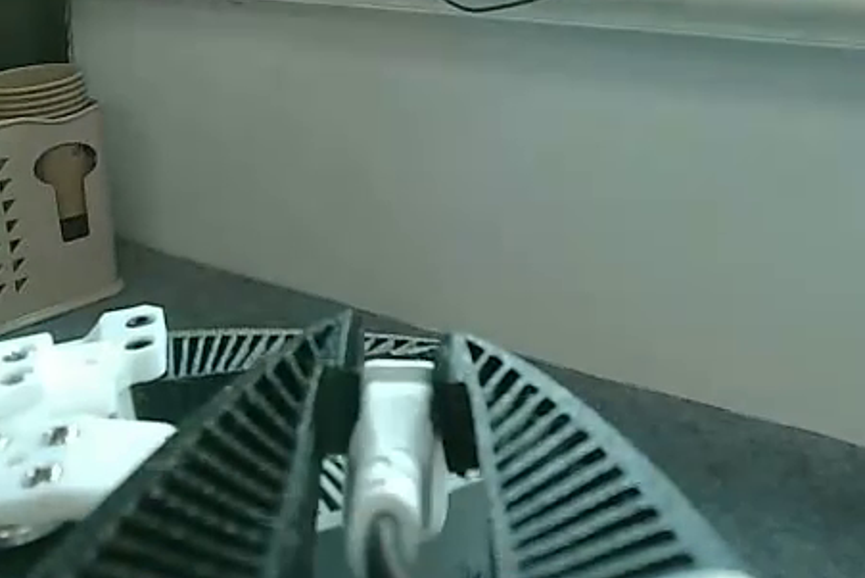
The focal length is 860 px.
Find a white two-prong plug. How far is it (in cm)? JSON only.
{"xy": [392, 434], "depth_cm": 11.0}
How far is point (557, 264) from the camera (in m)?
0.610
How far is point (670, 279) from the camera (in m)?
0.572
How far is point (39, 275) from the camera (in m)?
0.688
